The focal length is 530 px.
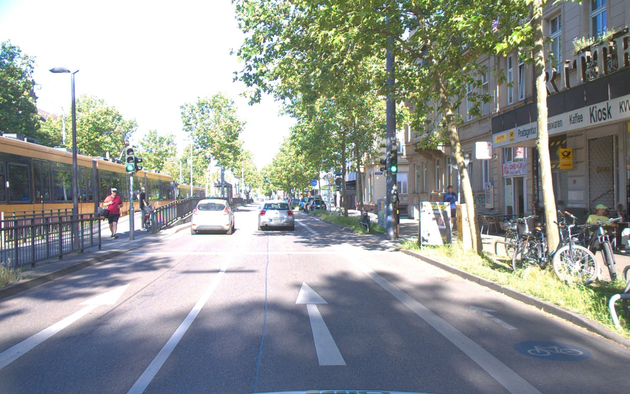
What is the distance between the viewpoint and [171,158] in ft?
259

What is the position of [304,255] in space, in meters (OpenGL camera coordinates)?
(-0.43, -1.62, -14.48)

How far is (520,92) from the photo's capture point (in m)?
21.8

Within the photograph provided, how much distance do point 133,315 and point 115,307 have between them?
0.68 meters

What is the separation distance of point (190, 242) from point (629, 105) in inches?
562

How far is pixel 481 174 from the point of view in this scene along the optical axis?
84.8ft

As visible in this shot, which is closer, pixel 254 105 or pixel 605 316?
pixel 605 316

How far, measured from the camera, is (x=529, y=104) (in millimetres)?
20552

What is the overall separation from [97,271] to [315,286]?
4.99 meters

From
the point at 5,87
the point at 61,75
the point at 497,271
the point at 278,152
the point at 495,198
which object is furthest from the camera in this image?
the point at 278,152

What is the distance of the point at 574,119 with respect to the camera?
1461 cm

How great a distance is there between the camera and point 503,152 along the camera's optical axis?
2320 cm

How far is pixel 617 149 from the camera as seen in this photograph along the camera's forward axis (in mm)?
15751

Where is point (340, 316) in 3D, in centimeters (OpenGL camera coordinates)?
(27, -154, -698)

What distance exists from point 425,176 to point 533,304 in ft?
93.2

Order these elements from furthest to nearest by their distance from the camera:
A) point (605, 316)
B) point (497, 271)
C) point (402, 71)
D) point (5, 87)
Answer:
point (5, 87), point (402, 71), point (497, 271), point (605, 316)

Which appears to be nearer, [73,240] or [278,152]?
[73,240]

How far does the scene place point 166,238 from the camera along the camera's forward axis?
20755 mm

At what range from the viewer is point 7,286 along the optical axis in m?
8.31

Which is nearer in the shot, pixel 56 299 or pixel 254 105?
pixel 56 299

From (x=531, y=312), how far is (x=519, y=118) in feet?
39.0

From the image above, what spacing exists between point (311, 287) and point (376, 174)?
42.2 metres

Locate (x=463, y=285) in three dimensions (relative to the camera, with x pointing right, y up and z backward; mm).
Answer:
(2522, -1541, -9349)
